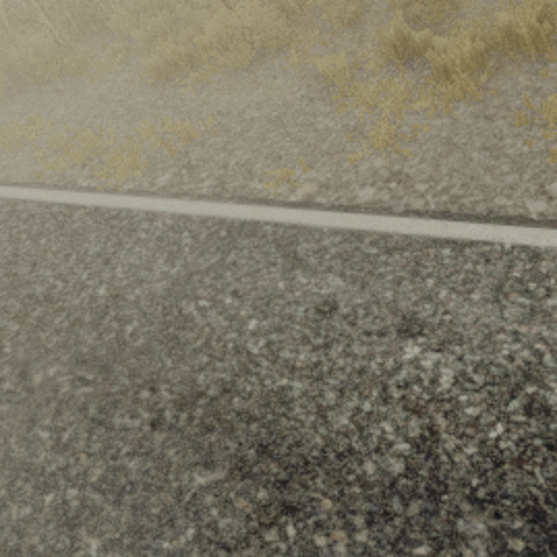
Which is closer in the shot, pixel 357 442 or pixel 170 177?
pixel 357 442

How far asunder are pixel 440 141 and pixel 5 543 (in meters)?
4.15

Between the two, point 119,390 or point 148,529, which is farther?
point 119,390

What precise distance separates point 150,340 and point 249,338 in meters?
0.83

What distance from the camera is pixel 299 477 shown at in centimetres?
382

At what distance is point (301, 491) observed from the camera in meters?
3.76

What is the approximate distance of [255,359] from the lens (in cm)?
453

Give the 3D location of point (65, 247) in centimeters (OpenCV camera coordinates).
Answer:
(-188, -32, 642)

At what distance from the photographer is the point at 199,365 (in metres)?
4.71

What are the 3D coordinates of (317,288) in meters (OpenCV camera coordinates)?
(0.30, 0.06, 4.72)

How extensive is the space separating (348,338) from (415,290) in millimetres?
537

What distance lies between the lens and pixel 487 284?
4.11 metres

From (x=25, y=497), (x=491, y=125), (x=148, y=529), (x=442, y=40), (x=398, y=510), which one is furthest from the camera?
(x=442, y=40)

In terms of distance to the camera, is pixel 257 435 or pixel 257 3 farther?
pixel 257 3

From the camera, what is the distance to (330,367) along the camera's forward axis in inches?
166

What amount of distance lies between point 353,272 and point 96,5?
25.6ft

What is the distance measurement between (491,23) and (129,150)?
13.3 ft

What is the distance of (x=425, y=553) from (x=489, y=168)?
2950mm

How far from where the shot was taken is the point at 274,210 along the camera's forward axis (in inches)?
219

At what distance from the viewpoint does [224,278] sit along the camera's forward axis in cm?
521

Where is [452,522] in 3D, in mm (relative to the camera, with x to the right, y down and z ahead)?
(871, 1185, 3282)

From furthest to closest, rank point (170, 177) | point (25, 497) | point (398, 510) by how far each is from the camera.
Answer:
point (170, 177), point (25, 497), point (398, 510)

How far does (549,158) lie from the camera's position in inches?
184
